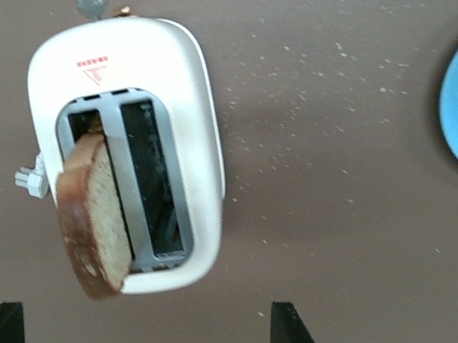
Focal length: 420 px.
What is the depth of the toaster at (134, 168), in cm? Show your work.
Physical size ≈ 21.6 cm
Edge pixels: (104, 19), (159, 290)
Size in the image = sqrt((159 - 104)^2 + (290 - 19)^2) = 277 px
Distance = focal length * physical size / size in the image = 420 * 21.6 / 277 = 32.8 cm
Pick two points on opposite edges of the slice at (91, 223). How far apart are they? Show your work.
Physical size ≈ 10.4 cm
Edge pixels: (74, 147), (109, 296)
Size in the image = sqrt((109 - 74)^2 + (296 - 147)^2) = 153 px
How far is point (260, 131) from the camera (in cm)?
46.5
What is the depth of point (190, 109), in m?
0.308
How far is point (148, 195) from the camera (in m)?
0.337
